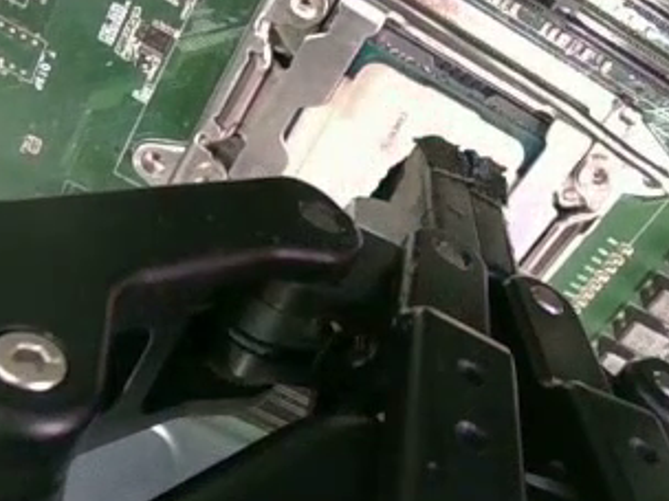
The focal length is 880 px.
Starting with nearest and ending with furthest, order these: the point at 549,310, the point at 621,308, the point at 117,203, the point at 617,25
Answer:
1. the point at 117,203
2. the point at 549,310
3. the point at 617,25
4. the point at 621,308

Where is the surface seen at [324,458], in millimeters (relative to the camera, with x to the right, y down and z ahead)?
(-1, 19, 82)

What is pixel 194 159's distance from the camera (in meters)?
0.189

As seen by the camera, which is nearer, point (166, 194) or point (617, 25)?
point (166, 194)

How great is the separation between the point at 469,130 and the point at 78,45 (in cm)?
8.3

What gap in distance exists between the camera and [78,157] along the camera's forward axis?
198mm

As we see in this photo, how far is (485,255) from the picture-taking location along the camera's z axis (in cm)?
13.2

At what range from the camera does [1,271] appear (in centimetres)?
7.8

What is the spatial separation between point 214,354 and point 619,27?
10.8 cm

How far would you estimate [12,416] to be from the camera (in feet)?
0.219

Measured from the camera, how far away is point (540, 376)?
106 mm

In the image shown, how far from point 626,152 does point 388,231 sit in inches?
3.03

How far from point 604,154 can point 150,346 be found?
0.117 metres

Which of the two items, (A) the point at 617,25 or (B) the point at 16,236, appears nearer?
(B) the point at 16,236

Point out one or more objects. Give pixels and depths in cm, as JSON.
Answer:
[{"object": "cpu", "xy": [381, 113], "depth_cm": 17.6}, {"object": "cover", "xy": [258, 53], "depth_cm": 17.4}]

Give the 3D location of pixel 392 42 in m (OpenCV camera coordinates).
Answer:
(0.012, -0.041, 0.172)

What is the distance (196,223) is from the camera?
9.8 centimetres

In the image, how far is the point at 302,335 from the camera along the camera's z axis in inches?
4.26
